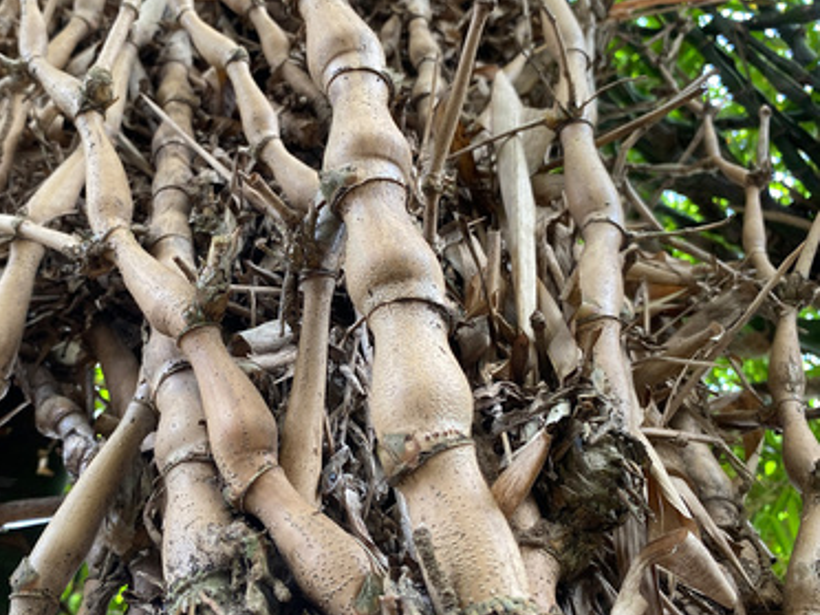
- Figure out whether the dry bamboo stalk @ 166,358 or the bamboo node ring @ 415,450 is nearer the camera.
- the bamboo node ring
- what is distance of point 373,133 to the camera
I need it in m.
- 0.995 meters
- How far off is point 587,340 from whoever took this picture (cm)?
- 106.3 centimeters
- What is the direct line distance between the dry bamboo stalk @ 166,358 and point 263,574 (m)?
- 0.232 meters
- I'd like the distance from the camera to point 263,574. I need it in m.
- 0.869 meters
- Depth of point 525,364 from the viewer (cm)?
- 103.6 centimeters
